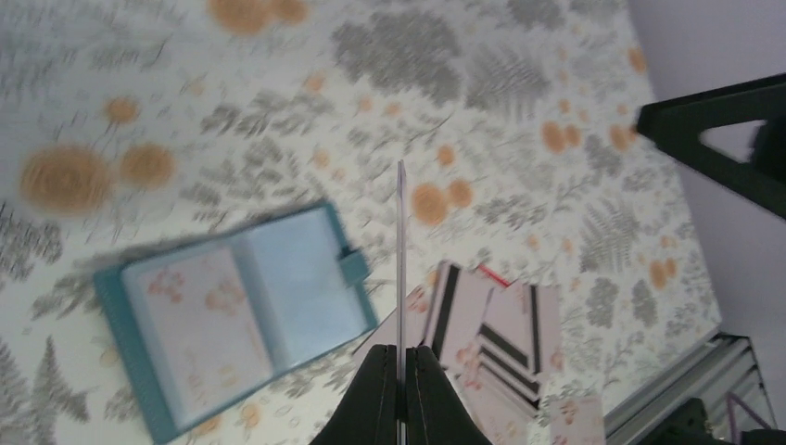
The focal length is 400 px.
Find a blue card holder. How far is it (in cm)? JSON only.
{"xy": [304, 273], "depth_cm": 27.7}
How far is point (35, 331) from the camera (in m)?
0.21
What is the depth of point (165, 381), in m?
0.22
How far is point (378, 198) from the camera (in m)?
0.34
